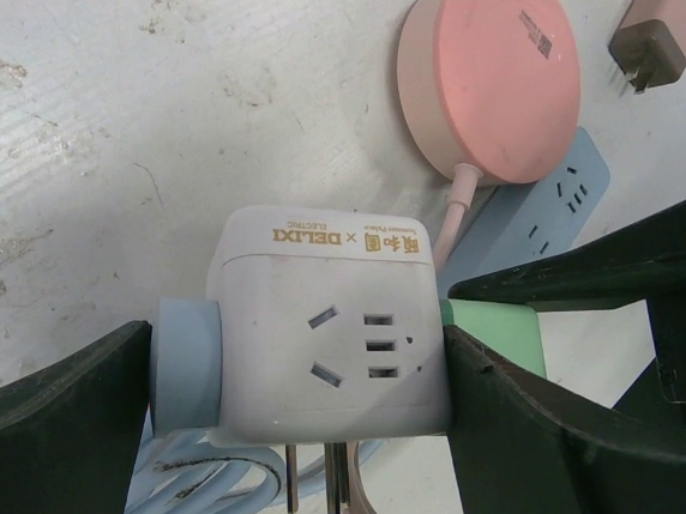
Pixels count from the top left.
(1) What's the spatial distance between the spot at pixel x=184, y=302 and the round pink disc at x=488, y=71, in centimetres? A rough figure will do. Say it as you would aloud.
Solution: eighteen centimetres
(2) What's the range from the camera to the round pink disc at x=488, y=71, in centimetres? A rough figure will do. Say it as you would aloud.
Solution: twenty-four centimetres
(3) which is nearer, the spot at pixel x=78, y=65 or the pale-blue power strip at x=558, y=197
Solution: the spot at pixel x=78, y=65
(4) The spot at pixel x=184, y=302 and the spot at pixel x=160, y=279: how much farther off is the second one, in centimetres? A rough figure will do. Say it as you would aloud.
Solution: eight centimetres
(5) The small brown adapter at x=655, y=35 is it farther from camera than the spot at pixel x=257, y=417? Answer yes or no.
Solution: yes
